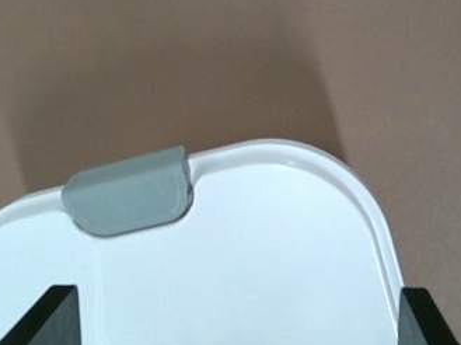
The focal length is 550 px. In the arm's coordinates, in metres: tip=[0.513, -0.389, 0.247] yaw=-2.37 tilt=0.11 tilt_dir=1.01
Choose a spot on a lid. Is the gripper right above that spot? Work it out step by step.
Lid: pixel (241, 260)
Spot straight below the gripper: (273, 217)
Offset right in the image: about -0.016 m
Offset up in the image: about -0.022 m
Image right, in the arm's axes = (cos(yaw), sin(yaw)) = (cos(-2.37), sin(-2.37)) = (-0.717, -0.697)
Image up, in the arm's axes = (-sin(yaw), cos(yaw)) = (0.697, -0.717)
Move = offset right * image right + offset up * image up = -0.016 * (-0.717, -0.697) + (-0.022) * (0.697, -0.717) = (-0.004, 0.027) m
Target = tip + move = (0.513, -0.389) + (-0.004, 0.027) = (0.509, -0.362) m
Distance to move = sqrt((-0.004)^2 + 0.027^2) = 0.027 m
Lined up (within 0.02 m)? 0.027 >= 0.02, so no
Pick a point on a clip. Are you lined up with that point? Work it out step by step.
Clip: pixel (131, 191)
Spot straight below the gripper: (273, 217)
Offset right in the image: about -0.069 m
Offset up in the image: about 0.014 m
Image right, in the arm's axes = (cos(yaw), sin(yaw)) = (cos(-2.37), sin(-2.37)) = (-0.717, -0.697)
Image up, in the arm's axes = (-sin(yaw), cos(yaw)) = (0.697, -0.717)
Move = offset right * image right + offset up * image up = -0.069 * (-0.717, -0.697) + 0.014 * (0.697, -0.717) = (0.059, 0.038) m
Target = tip + move = (0.513, -0.389) + (0.059, 0.038) = (0.572, -0.351) m
Distance to move = sqrt(0.059^2 + 0.038^2) = 0.070 m
Lined up (within 0.02 m)? 0.070 >= 0.02, so no
